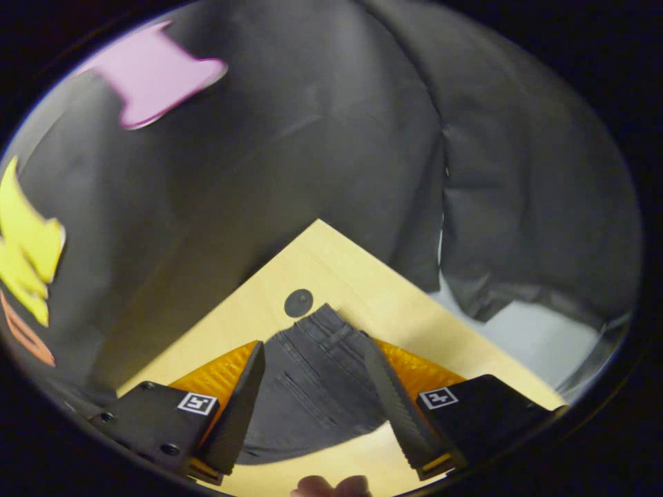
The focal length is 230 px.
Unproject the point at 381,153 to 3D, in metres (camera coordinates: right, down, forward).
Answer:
(0.106, -0.219, 0.408)

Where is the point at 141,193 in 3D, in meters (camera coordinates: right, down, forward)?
(-0.247, -0.086, 0.204)

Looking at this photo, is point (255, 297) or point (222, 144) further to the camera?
point (255, 297)

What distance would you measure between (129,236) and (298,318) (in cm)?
29.9

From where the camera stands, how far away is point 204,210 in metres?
0.301

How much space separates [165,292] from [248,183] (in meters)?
0.273

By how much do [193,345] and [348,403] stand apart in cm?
36.9

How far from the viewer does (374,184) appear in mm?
445

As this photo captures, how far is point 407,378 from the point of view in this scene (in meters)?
0.088

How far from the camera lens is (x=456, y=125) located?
0.404 metres

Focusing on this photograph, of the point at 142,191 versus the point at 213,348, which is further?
the point at 213,348

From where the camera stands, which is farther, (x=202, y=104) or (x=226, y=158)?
(x=226, y=158)

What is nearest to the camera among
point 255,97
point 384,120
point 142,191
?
point 142,191

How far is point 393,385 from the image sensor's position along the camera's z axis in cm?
8.4

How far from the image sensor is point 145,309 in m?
0.300

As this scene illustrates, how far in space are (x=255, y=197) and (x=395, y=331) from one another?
1.052 feet

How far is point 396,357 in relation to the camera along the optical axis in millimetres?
112

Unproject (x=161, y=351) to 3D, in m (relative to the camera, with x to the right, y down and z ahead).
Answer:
(-0.418, 0.293, 0.379)

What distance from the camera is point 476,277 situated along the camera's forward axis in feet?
2.615

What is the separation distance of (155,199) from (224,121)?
161mm

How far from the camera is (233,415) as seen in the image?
0.060 m

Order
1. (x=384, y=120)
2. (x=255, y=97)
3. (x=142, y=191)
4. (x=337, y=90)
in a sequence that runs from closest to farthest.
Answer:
(x=142, y=191), (x=255, y=97), (x=337, y=90), (x=384, y=120)

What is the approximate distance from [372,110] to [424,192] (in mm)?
270
